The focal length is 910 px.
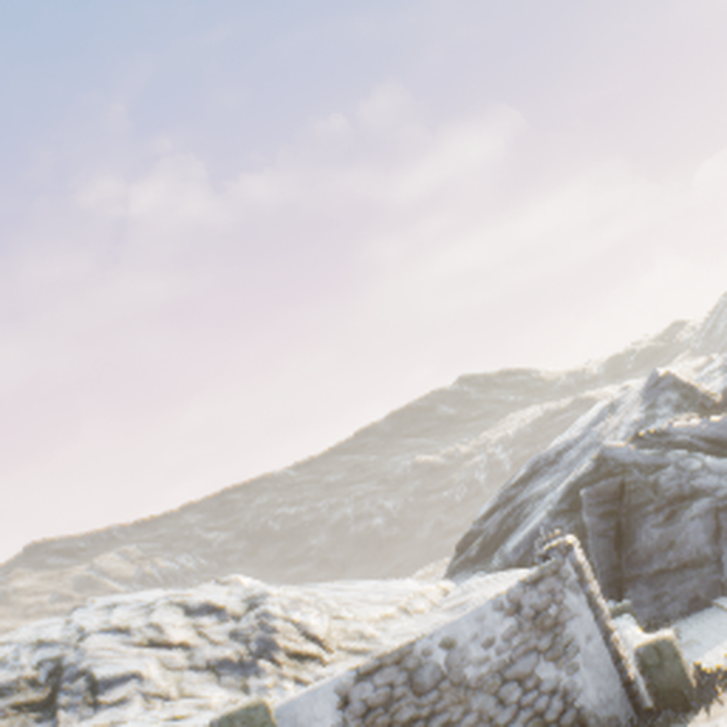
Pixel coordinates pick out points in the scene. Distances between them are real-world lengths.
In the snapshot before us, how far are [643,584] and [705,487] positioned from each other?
10.4ft

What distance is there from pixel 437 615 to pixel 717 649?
7.70 meters

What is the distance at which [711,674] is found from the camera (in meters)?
15.9

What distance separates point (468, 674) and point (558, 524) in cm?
1386

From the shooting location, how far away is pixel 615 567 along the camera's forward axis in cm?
2549

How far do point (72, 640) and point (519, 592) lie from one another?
41.6 ft

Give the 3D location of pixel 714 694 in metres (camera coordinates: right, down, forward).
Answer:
(5.69, 5.21, 14.72)

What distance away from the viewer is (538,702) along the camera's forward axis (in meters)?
15.0

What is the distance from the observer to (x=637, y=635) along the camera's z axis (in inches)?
728

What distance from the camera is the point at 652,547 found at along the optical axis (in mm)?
24660

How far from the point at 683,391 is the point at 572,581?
1944 centimetres

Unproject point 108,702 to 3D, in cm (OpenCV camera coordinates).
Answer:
(-454, 624, 1991)

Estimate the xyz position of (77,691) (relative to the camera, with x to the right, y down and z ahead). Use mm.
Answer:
(-5267, 6186, 20545)

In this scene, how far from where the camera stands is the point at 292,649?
70.5 feet

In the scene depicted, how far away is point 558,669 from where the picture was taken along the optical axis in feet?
50.4

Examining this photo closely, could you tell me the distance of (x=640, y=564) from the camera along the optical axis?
82.1 ft

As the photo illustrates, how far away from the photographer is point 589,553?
26.7 meters

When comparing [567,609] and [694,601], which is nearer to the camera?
[567,609]

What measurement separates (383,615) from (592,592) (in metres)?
11.8
